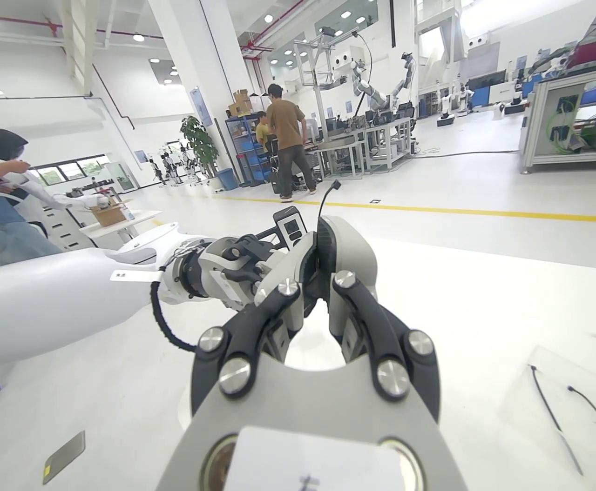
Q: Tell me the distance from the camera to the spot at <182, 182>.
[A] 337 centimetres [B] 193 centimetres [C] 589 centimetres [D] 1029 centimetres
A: C
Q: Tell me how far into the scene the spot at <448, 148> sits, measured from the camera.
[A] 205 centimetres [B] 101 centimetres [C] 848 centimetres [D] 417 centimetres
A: D
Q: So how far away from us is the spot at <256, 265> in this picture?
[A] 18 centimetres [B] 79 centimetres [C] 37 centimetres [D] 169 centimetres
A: A
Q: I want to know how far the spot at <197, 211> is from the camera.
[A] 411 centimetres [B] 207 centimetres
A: A
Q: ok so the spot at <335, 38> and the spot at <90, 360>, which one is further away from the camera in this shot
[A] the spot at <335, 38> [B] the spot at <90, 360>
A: A
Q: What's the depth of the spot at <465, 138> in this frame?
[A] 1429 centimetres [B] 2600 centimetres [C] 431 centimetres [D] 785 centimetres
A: C
